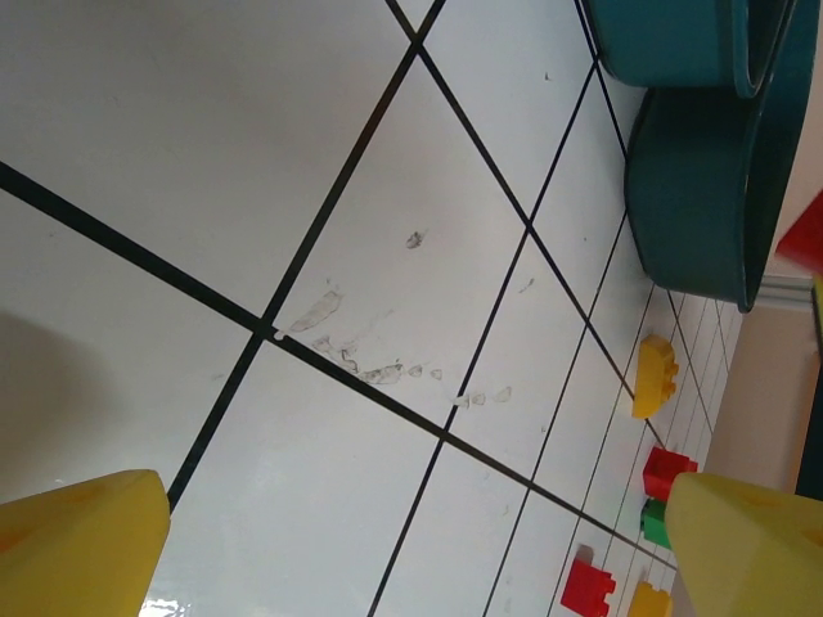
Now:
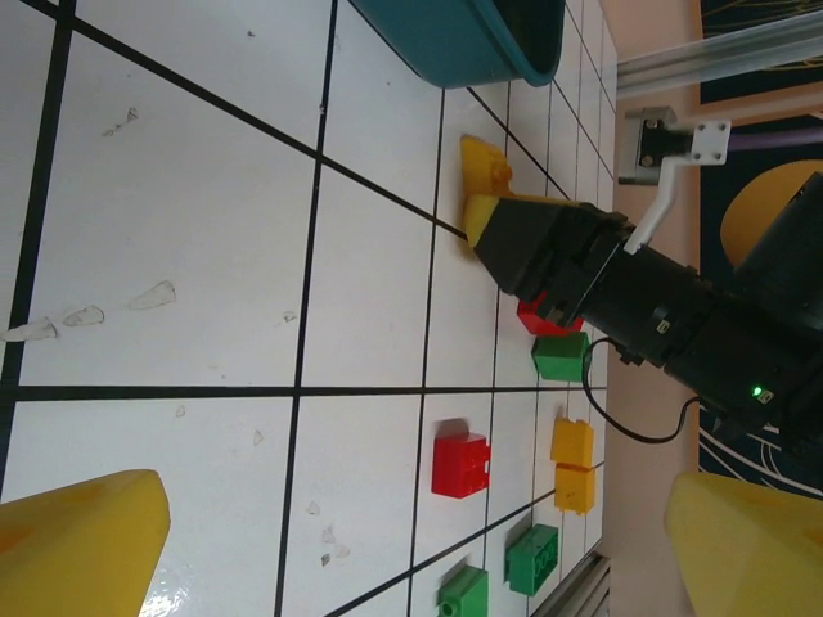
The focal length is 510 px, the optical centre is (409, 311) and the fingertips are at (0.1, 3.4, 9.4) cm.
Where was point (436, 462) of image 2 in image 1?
[570, 578]
